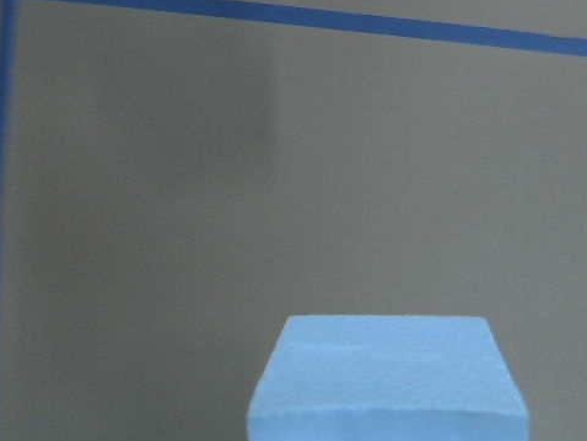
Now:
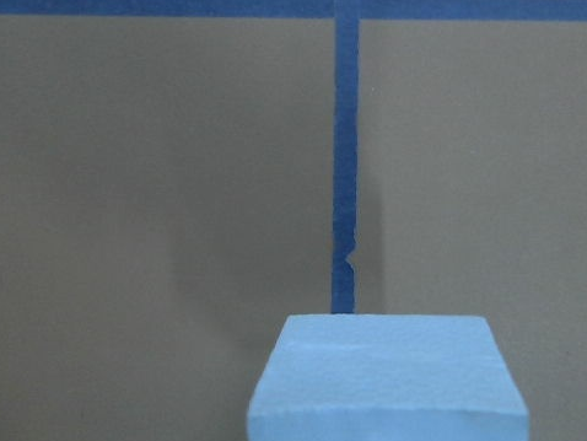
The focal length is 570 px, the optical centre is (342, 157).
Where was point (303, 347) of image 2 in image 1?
moved
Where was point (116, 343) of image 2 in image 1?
[541, 280]
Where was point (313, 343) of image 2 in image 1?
moved
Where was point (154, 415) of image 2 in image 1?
[559, 332]
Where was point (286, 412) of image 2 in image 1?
moved
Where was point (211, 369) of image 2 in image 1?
out of view
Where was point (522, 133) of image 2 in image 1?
out of view
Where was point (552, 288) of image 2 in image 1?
out of view
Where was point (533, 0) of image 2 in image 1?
out of view
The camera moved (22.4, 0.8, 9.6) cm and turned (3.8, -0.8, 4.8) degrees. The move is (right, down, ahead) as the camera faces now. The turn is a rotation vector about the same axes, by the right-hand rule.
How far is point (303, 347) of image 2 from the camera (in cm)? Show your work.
In image 1: it moved, so can't triangulate
Depth by eye ≈ 14.6 cm
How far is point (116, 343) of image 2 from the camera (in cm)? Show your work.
In image 1: (541, 280)
Lens distortion: small
Corrected for the turn = (541, 280) rotated by (-3.8, 0.8, -4.8) degrees = (565, 303)
Disparity in x = 565 - 116 = 449 px
Pixels from centre = 565 - 342 = 223 px
Depth = (focal length · move right - pixels from centre · move ahead) / disparity = (570 · 22.4 - 223 · 9.6) / 449 = (12768 - 2140.8) / 449 = 10627.2 / 449 = 23.7 cm
